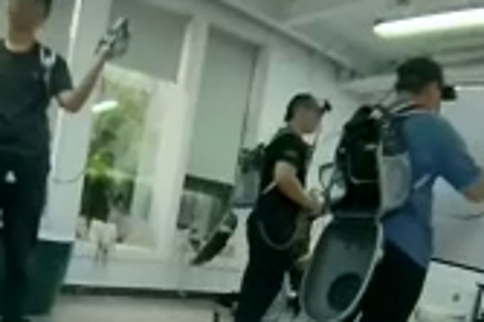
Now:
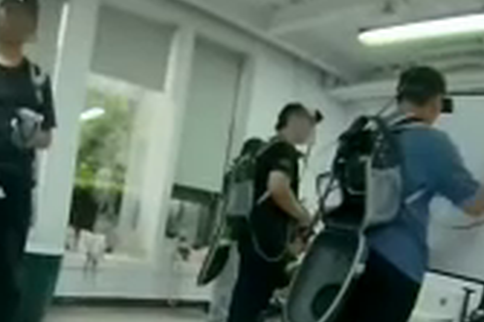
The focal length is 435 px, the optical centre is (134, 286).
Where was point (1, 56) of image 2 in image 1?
[12, 43]
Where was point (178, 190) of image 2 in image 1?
[190, 181]
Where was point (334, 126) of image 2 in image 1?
[341, 116]
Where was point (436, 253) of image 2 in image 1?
[441, 239]
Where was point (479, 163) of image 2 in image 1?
[482, 149]
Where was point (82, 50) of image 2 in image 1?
[95, 40]
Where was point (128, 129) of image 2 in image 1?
[142, 120]
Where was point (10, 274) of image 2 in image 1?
[20, 259]
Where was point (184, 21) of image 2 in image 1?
[197, 12]
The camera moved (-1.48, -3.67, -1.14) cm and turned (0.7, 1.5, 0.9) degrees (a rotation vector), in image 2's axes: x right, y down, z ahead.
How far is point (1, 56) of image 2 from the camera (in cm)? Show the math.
Match in image 1: (12, 43)
Lens distortion: too large to triangulate
Depth by eye ≈ 168.5 cm
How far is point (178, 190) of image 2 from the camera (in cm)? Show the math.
Match in image 1: (190, 181)
Lens distortion: small
With the camera's turn undone = (190, 181) rotated by (-0.7, -1.5, -0.9) degrees = (177, 186)
Shift in y = 186 − 190 = -4 px, too small to triangulate
Depth by eye ≈ 389.7 cm
